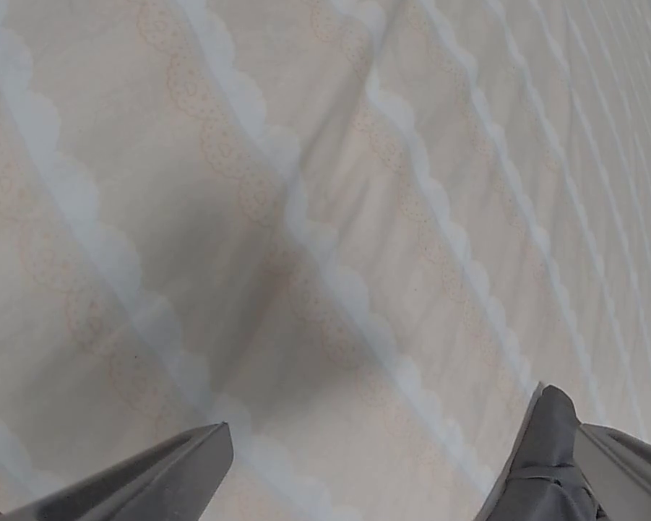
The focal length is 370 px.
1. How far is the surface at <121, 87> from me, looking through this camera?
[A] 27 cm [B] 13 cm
[B]
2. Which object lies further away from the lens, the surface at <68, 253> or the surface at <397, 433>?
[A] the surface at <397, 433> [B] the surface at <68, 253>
[A]
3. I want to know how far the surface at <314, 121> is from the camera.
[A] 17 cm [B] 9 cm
[A]
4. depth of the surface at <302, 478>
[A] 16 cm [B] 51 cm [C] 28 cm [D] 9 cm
[A]
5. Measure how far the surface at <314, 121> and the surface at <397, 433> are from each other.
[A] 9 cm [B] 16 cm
[B]
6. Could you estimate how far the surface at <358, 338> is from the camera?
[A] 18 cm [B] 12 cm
[A]
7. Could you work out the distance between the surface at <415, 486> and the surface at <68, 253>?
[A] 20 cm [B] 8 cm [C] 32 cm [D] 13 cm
[A]
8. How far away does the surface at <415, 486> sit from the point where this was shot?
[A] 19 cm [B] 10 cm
[A]
